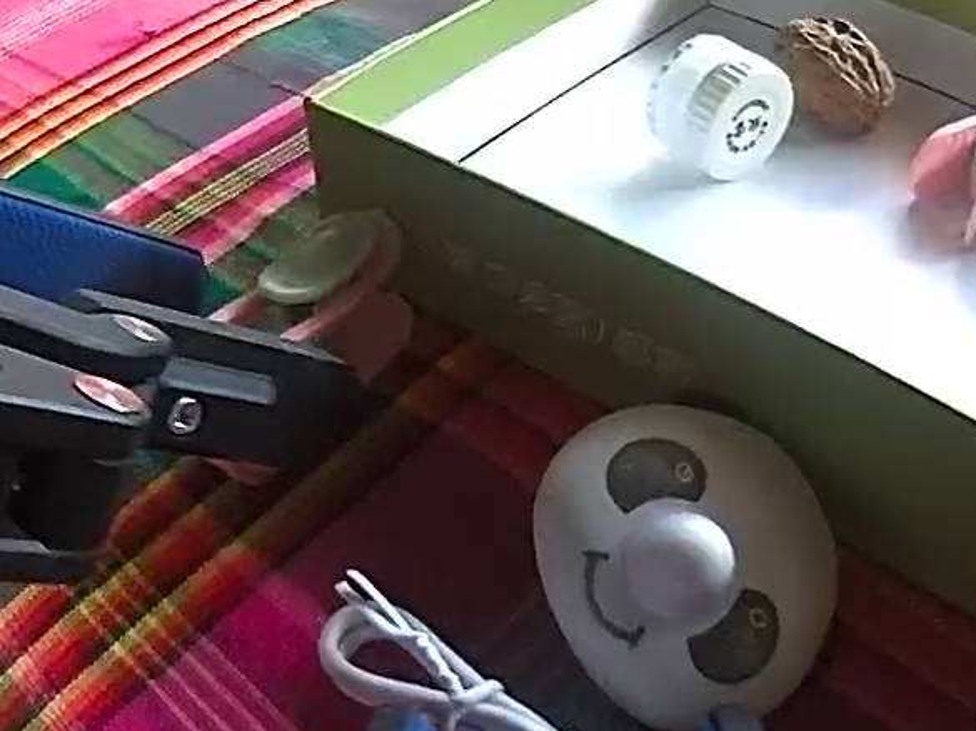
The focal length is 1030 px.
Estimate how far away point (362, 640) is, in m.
0.134
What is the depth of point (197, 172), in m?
0.217
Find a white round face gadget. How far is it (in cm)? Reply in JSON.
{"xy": [686, 551], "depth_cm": 12.4}
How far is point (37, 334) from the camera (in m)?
0.097
